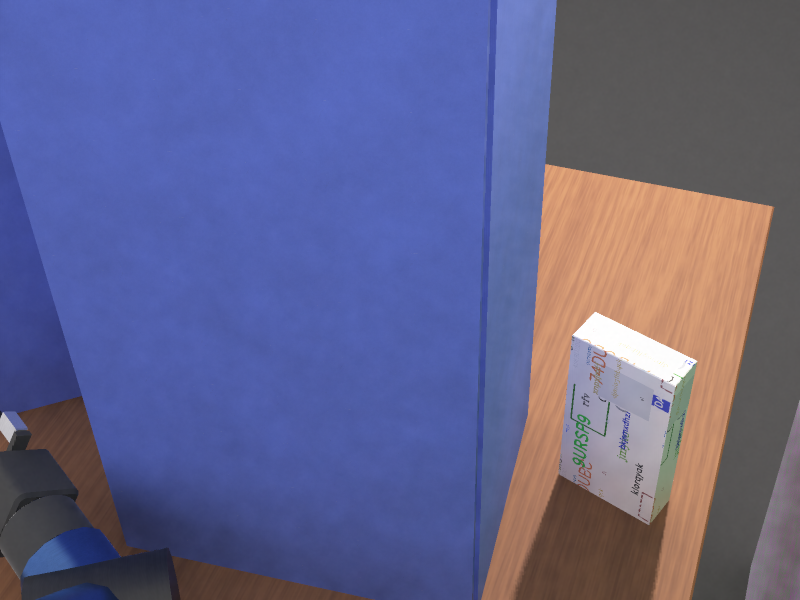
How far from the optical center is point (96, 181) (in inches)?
30.10

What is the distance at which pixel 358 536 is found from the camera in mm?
950

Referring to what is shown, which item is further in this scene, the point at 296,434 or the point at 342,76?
the point at 296,434

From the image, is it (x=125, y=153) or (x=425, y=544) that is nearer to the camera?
(x=125, y=153)

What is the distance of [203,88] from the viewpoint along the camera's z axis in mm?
692

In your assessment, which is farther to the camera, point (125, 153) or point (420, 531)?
point (420, 531)

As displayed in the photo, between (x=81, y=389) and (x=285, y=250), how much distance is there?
25.1 cm

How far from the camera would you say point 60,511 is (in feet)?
3.117

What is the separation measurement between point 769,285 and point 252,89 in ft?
5.883

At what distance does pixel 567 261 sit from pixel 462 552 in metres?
0.477

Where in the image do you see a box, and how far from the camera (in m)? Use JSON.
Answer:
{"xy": [624, 416], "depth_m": 0.993}

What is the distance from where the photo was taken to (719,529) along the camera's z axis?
187.5 centimetres

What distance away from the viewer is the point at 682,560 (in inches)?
40.40

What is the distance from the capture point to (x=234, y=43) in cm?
66.5

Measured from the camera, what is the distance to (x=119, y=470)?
976 millimetres

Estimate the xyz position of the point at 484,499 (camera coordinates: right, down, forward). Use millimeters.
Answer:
(64, 151, 910)

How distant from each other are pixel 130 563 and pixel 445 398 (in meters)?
0.281

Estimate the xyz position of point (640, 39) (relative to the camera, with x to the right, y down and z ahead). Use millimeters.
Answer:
(596, -646, 2969)
